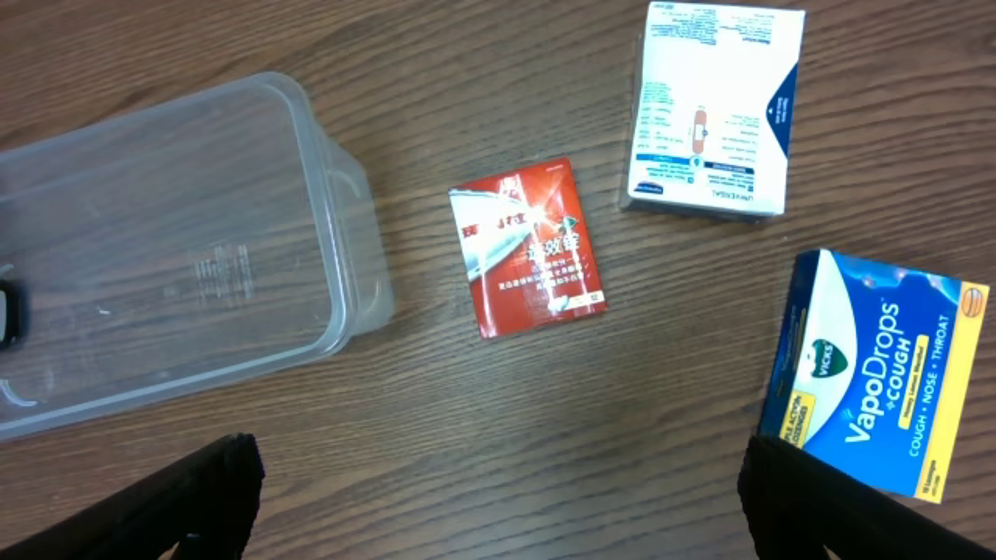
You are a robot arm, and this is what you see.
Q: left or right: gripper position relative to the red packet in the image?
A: left
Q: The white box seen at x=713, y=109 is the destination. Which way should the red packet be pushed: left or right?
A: right
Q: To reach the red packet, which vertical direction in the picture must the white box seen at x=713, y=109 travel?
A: down
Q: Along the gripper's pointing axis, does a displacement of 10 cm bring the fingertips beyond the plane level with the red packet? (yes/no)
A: no
